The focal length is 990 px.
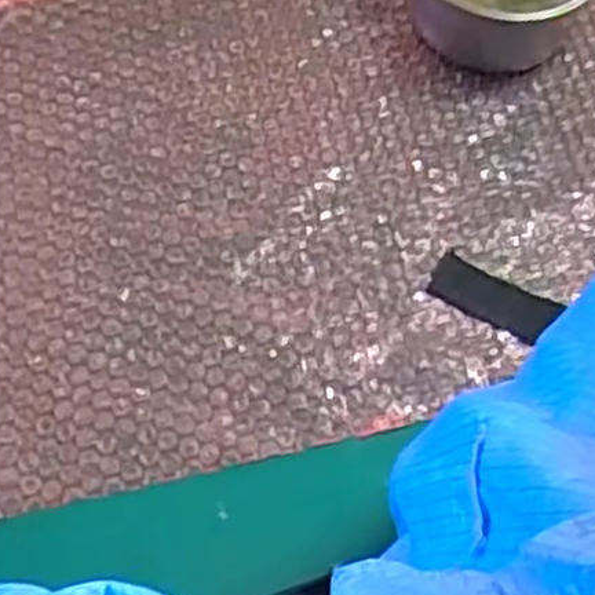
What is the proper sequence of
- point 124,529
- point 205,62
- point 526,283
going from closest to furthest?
point 124,529, point 526,283, point 205,62

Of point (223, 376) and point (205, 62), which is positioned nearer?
point (223, 376)

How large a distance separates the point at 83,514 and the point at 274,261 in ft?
0.549

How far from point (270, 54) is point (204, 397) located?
230mm

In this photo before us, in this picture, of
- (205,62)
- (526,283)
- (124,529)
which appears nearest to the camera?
(124,529)

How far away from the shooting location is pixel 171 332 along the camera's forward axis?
0.546 m

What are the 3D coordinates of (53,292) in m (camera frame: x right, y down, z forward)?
(-0.135, -0.003, 0.557)

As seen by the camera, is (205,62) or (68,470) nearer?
(68,470)

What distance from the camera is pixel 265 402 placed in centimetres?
53.1

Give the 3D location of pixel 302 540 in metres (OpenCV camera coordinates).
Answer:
(0.003, 0.123, 0.514)

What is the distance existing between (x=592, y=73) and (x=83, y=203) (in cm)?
33.0

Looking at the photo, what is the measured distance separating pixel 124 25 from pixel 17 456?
28.3cm

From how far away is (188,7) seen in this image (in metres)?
0.642

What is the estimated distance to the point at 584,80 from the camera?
2.031 feet

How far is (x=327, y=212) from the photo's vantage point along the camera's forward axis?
57.7 centimetres

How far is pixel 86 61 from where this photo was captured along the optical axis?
0.624 metres

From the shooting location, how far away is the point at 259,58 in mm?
625

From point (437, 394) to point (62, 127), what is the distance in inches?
10.86

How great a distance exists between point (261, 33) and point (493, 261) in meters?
0.214

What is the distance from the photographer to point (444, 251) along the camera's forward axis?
56.7 centimetres

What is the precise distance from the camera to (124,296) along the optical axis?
555 mm

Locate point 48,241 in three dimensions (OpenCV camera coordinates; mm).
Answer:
(-141, -32, 571)

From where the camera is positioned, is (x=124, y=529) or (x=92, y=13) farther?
(x=92, y=13)
